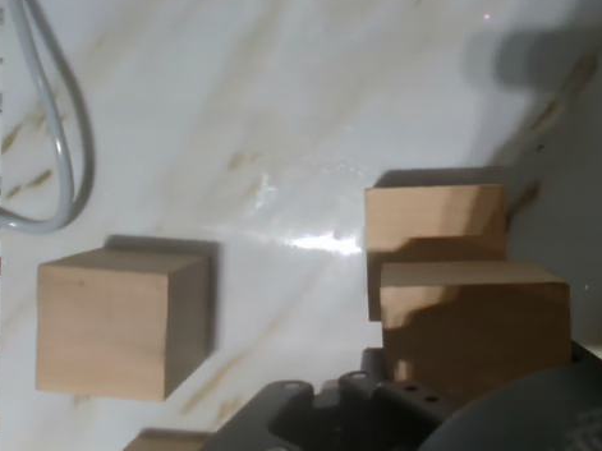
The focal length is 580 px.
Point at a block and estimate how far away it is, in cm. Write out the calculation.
Pixel: (123, 299)
Edge pixels: (39, 319), (208, 330)
Span in the image = √((208 − 39)² + (330 − 319)²) = 169 px
True span ≈ 8.1 cm
Depth = focal length × true span / span in the image = 580 × 8.1 / 169 = 27.8 cm
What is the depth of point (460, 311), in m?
0.174
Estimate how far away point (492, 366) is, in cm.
17.4
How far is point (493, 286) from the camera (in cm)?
17.2
